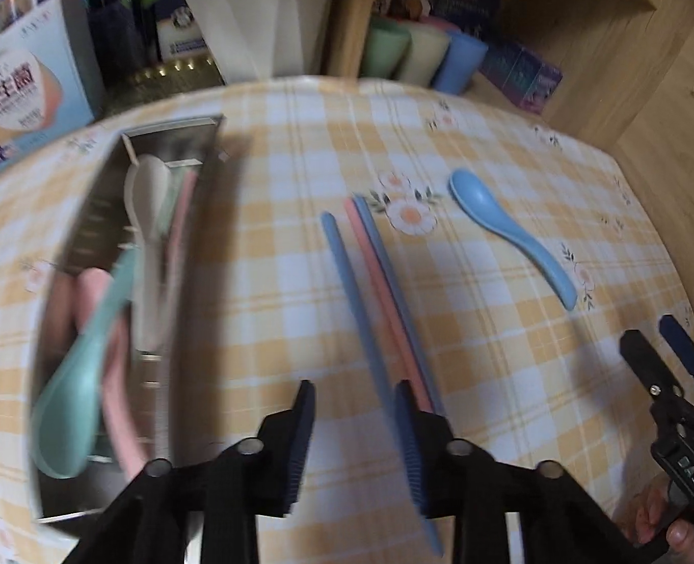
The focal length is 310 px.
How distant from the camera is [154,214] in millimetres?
186

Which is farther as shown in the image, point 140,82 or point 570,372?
point 140,82

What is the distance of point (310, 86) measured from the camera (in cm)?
29.3

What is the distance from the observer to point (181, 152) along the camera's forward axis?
21.8cm

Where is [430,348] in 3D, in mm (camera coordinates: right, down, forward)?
(50, 39, 179)

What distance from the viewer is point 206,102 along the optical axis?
27.2 centimetres

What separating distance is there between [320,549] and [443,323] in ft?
0.495

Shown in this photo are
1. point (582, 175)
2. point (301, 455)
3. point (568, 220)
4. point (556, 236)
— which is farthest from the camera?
point (582, 175)

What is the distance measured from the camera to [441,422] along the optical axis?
0.283 ft

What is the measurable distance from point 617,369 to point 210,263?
0.333 meters

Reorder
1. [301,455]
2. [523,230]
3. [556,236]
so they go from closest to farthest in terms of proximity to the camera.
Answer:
[301,455] < [523,230] < [556,236]

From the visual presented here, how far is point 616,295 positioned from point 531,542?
30.5cm

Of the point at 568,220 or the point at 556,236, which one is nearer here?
the point at 556,236

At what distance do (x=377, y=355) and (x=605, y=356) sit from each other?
0.204m

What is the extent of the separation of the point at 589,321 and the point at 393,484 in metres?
0.210

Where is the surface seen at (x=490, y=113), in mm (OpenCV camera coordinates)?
(194, -237, 356)

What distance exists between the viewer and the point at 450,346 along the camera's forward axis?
0.182 metres

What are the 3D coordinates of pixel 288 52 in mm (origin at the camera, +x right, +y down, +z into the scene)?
(-65, -252, 271)

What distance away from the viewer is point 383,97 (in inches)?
12.03

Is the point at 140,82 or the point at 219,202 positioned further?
the point at 140,82

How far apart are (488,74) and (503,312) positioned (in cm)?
57.9

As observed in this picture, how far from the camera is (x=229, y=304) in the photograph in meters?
0.175

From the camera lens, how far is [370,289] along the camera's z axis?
19.2cm
